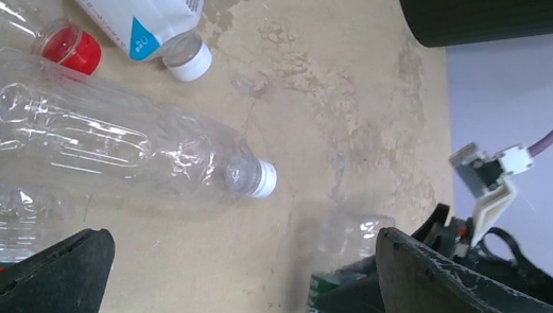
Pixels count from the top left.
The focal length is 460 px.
The surface at x=359, y=23 sits 547 millimetres from the camera.
The estimated distance from the surface at x=279, y=281 to the surface at x=368, y=302 is 95 millimetres.
The distance from the surface at x=273, y=136 to the surface at x=251, y=254 is 108 millimetres.
Between the surface at x=368, y=302 and the surface at x=298, y=115, the object deeper in the scene is the surface at x=298, y=115.
The camera is separated from the surface at x=251, y=254 by 392 millimetres.
The distance between the camera and the surface at x=279, y=281 comes out to 420 millimetres.
